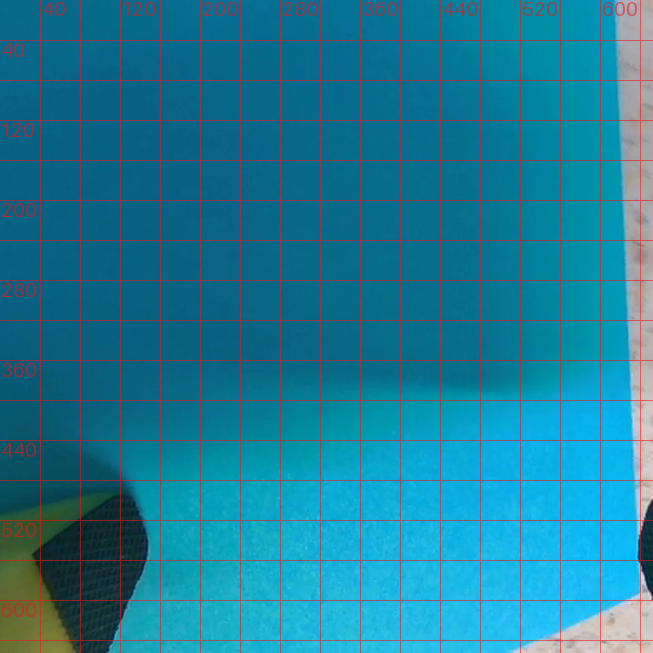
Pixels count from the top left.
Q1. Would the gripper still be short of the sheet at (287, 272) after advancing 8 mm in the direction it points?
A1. yes

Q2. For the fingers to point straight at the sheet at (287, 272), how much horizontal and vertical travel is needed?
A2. 18 mm left, 39 mm up

